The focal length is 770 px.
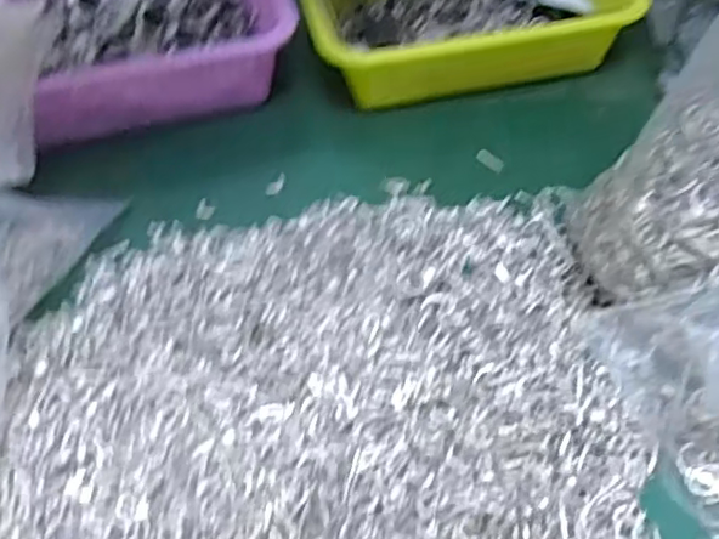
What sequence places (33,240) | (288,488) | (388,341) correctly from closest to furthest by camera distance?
(288,488)
(388,341)
(33,240)

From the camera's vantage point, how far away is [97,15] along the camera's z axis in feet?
2.147

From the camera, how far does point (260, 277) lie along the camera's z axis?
1.701 feet

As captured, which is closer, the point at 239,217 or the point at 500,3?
the point at 239,217

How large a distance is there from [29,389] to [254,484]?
0.154 meters

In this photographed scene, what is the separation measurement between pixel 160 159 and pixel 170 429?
25.6 centimetres

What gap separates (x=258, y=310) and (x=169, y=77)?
225 millimetres

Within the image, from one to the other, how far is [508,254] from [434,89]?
18.1 centimetres

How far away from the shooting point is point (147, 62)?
0.616m

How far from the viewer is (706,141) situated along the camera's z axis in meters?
0.446

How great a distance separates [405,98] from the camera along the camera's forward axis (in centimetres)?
64.1

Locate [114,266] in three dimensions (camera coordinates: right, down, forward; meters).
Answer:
(-0.167, -0.002, 0.551)

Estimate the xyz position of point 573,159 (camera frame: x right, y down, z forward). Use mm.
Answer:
(170, -86, 599)

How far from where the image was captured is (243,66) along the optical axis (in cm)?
62.7

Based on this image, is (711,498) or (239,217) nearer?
(711,498)

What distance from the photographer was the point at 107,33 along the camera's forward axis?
2.127 feet

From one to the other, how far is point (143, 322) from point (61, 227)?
0.121m

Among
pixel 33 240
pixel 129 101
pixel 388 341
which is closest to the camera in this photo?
pixel 388 341

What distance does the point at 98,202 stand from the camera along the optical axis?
23.33 inches

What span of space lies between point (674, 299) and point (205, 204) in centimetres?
34.1

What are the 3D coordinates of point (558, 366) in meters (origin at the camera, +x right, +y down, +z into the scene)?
(0.119, 0.058, 0.451)

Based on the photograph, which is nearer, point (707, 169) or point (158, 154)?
point (707, 169)

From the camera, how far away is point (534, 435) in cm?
42.3
